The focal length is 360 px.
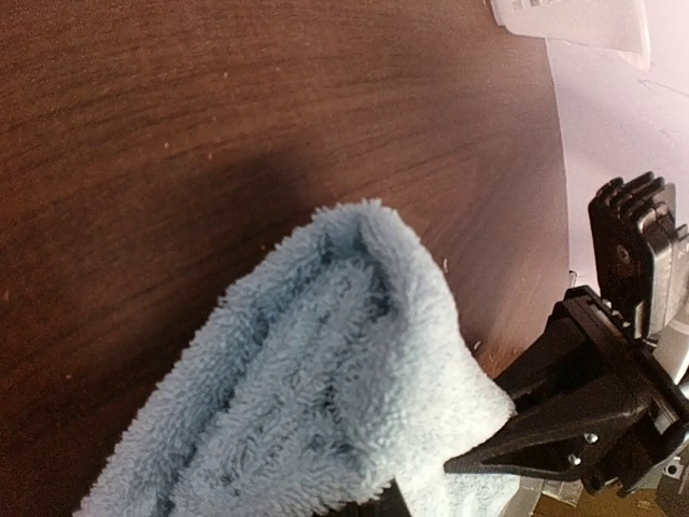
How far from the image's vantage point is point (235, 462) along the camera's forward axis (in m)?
0.063

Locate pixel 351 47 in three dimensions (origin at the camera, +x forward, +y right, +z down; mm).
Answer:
(105, -1, -73)

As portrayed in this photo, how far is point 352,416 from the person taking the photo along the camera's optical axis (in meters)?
0.069

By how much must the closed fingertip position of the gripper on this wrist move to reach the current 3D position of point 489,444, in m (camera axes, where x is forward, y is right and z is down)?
(0.028, 0.051, 0.014)

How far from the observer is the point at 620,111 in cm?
37.8

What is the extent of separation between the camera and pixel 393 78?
0.403 feet

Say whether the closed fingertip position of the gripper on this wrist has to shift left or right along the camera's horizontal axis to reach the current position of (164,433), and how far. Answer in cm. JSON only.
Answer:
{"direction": "left", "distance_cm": 3.9}

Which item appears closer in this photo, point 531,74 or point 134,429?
point 134,429

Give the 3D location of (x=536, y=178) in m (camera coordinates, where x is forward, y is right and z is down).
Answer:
(0.293, 0.166, -0.083)

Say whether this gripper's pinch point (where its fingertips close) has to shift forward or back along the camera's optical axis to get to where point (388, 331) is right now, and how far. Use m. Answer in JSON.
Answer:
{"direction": "back", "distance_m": 0.018}

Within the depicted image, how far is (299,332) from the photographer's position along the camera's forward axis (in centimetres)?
7.7

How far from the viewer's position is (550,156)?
350 millimetres

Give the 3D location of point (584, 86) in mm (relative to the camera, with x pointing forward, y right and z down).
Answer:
(385, 316, -251)

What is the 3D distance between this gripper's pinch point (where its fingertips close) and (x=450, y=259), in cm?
10.3

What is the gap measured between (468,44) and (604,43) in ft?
0.322

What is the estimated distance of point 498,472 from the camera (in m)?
0.134

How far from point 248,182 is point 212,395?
50 mm

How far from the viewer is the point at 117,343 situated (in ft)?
0.202

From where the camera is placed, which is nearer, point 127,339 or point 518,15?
point 127,339

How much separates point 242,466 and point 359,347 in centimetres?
3.5

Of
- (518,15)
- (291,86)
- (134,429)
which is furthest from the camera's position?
(518,15)

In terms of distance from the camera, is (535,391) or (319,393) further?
(535,391)

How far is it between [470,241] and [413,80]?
8.8cm

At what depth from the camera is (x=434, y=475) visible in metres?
0.117

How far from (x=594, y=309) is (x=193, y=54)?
0.635 feet

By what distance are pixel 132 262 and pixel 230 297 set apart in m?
0.023

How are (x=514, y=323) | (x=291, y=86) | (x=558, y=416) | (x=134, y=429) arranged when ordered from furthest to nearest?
(x=514, y=323), (x=558, y=416), (x=291, y=86), (x=134, y=429)
